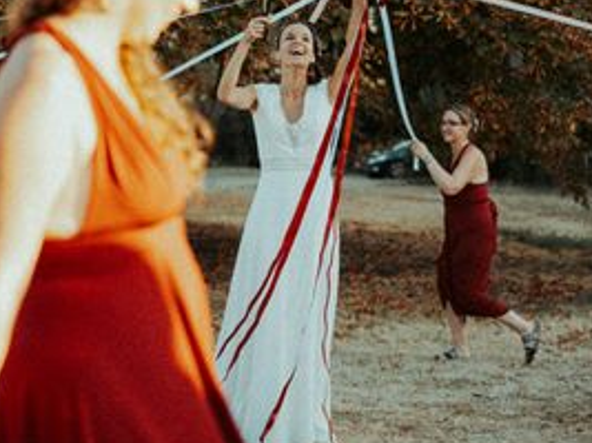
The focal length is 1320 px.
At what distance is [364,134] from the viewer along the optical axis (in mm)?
19330

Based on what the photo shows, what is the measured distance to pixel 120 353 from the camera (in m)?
2.15

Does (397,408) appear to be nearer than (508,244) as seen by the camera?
Yes

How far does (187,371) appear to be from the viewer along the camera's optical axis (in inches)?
88.0

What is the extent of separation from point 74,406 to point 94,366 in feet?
0.23

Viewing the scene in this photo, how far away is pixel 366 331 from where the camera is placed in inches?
425

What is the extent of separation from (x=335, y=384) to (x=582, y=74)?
6.44m

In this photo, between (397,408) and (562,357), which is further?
(562,357)

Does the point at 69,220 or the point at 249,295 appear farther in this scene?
the point at 249,295

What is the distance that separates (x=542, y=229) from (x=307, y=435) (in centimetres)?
1527

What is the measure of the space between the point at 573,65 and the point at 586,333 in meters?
3.84

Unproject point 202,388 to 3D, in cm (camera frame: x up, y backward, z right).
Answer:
(-29, -227, -16)

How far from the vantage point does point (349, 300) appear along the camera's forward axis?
12670 millimetres

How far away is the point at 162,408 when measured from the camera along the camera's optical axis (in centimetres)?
217

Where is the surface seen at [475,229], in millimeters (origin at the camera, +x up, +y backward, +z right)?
(-54, -9552, 1291)

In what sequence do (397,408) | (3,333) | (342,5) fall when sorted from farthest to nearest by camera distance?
(342,5) → (397,408) → (3,333)

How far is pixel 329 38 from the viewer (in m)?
12.2

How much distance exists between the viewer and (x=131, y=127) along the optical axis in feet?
6.95

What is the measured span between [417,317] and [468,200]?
226 cm

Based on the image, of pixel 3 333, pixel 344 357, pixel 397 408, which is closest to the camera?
pixel 3 333

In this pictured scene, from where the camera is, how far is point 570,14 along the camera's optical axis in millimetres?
13491

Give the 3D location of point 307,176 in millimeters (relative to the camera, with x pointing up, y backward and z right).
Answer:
(234, -6766, 56)

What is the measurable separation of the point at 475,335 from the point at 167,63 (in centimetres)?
503
